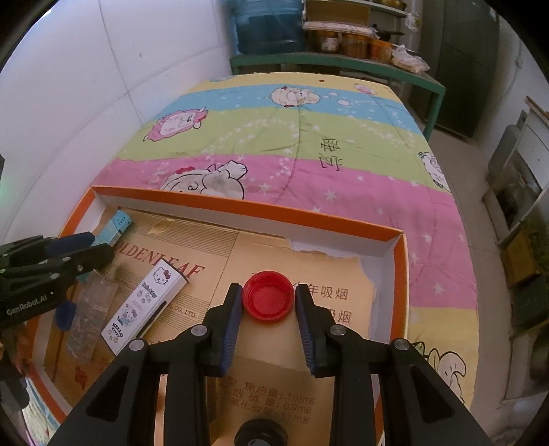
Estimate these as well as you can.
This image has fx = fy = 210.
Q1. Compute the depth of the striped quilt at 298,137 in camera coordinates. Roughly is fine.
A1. 23 centimetres

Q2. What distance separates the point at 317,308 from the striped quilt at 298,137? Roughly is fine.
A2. 20 centimetres

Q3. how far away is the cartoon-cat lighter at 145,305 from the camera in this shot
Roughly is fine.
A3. 12 centimetres

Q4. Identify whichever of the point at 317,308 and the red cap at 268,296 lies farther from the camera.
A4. the red cap at 268,296

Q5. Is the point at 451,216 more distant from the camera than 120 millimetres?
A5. yes

